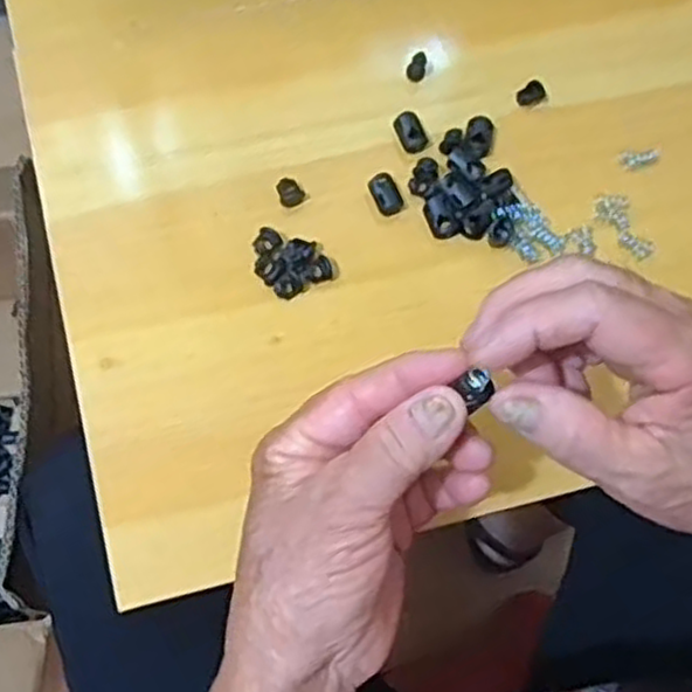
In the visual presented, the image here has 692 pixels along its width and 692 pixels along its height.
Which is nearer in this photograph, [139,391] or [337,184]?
[139,391]

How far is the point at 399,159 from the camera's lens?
44.5 centimetres

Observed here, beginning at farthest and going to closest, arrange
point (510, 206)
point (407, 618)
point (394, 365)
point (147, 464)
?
point (407, 618), point (510, 206), point (147, 464), point (394, 365)

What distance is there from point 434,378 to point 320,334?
0.126 meters

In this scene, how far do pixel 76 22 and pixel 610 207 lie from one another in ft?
0.983

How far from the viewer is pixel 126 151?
43.0 cm

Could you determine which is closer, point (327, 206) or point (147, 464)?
point (147, 464)

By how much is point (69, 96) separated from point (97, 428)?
0.178 m

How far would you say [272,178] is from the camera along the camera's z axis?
435 mm

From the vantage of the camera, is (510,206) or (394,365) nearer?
(394,365)

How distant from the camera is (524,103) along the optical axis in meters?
0.464

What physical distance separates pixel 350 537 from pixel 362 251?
185 mm

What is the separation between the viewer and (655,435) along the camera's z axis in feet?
0.910

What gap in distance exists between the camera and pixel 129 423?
389mm

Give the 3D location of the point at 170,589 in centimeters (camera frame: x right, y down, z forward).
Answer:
(-7.8, 10.7, 36.5)

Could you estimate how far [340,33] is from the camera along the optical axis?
477mm

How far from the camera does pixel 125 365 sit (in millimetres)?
400

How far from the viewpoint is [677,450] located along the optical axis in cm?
27.4

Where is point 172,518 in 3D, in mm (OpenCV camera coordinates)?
(-79, 79, 377)

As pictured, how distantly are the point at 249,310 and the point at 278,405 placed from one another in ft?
0.166

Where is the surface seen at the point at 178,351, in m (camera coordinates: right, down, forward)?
(-0.082, 0.003, 0.404)

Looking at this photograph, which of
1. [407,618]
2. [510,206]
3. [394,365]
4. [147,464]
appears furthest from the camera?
[407,618]

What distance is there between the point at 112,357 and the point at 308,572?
0.174 meters
